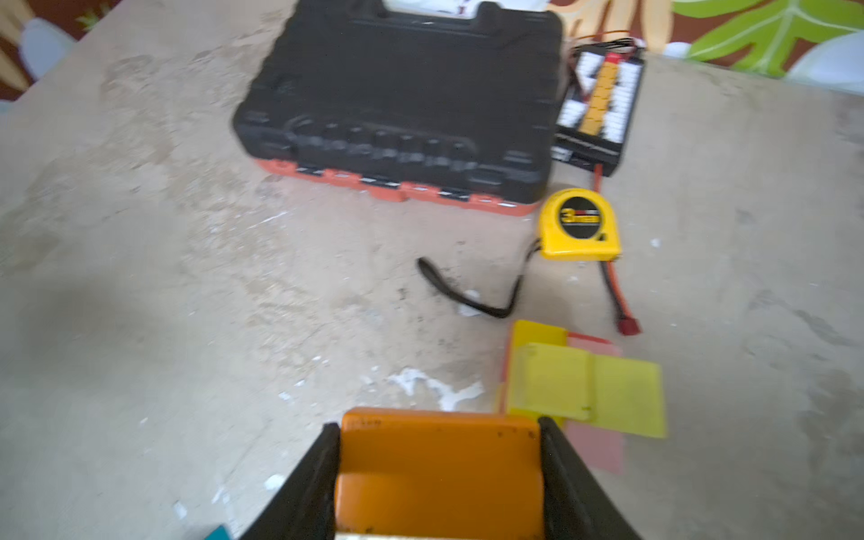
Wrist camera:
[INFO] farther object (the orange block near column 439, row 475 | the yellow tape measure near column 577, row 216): the yellow tape measure
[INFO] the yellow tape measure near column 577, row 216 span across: 6 centimetres
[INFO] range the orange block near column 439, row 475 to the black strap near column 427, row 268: 18 centimetres
